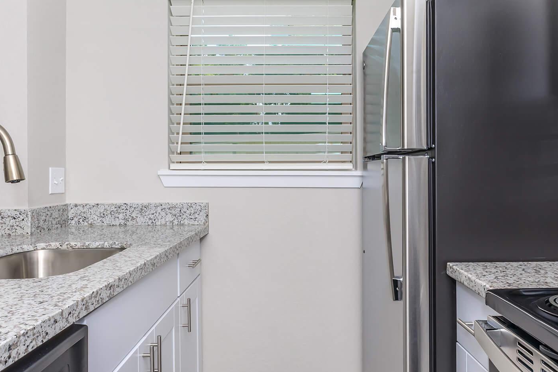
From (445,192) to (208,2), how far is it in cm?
161

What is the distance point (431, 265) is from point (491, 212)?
0.24m

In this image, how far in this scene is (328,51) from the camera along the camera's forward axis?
2.33m

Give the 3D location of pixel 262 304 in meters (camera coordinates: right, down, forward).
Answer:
(-0.07, 0.58, 2.38)

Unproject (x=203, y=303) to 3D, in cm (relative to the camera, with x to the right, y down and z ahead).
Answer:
(-36, 57, 241)

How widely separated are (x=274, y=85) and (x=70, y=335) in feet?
5.31

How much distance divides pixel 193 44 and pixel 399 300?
1605 millimetres

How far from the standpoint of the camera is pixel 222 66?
2.39 m

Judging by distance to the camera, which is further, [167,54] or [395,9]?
[167,54]

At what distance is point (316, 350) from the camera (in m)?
2.35

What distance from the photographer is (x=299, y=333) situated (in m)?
2.36

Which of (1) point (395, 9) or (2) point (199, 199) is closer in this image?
(1) point (395, 9)

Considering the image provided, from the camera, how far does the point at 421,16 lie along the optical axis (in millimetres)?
1381

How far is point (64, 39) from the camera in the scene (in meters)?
2.45

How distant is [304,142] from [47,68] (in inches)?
46.9

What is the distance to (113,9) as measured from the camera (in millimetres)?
2437

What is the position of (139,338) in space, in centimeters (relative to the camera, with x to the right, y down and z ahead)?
(-39, 44, 146)

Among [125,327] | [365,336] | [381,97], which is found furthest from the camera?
[365,336]

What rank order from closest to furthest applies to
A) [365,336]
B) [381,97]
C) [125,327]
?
1. [125,327]
2. [381,97]
3. [365,336]

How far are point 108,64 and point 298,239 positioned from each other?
4.11 ft

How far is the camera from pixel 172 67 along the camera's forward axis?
2.43m

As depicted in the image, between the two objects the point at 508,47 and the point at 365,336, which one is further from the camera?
the point at 365,336

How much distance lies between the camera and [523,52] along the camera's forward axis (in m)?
1.34
